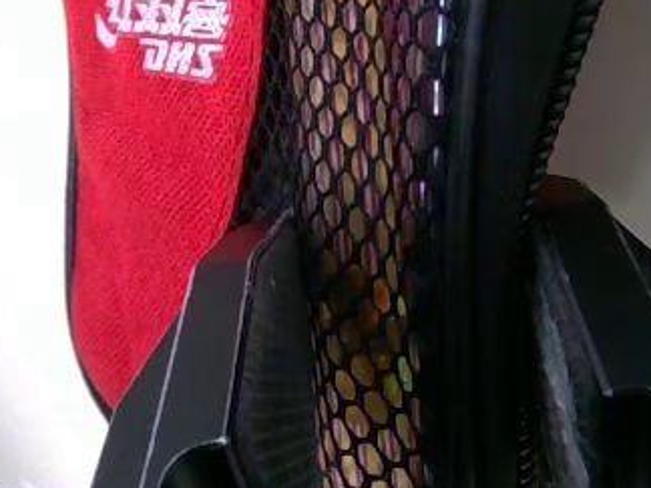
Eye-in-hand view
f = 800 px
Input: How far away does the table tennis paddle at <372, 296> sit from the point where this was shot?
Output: about 0.086 m
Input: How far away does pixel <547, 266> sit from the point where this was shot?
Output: about 0.071 m
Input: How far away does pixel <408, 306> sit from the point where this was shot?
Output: about 0.081 m
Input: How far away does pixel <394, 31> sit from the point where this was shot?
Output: about 0.077 m
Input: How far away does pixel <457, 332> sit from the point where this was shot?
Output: about 0.078 m
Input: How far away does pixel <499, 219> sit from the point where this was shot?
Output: about 0.073 m
